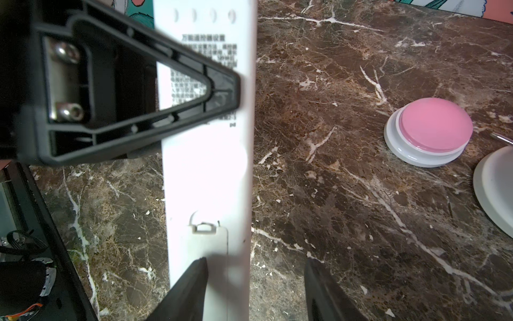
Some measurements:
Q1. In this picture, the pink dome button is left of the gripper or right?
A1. Right.

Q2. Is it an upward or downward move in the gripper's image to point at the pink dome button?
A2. Up.

